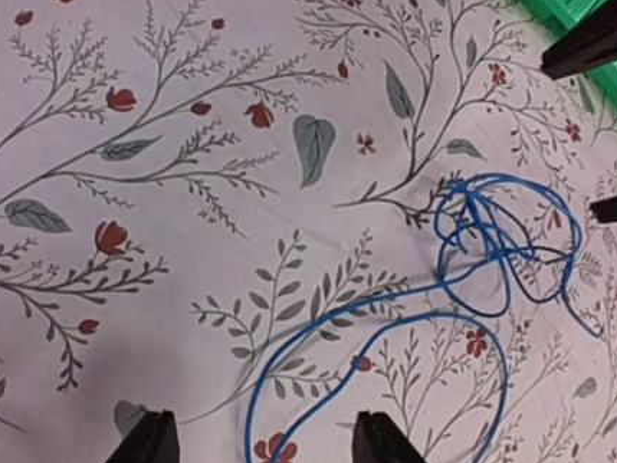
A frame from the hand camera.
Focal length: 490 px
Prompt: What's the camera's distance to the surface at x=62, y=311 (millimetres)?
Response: 141

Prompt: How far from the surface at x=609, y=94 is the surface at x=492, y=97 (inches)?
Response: 6

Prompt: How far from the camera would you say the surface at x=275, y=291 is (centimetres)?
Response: 18

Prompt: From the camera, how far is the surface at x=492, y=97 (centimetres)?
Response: 27

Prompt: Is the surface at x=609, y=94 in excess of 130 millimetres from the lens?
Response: Yes

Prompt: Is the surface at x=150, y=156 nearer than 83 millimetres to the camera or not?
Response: No

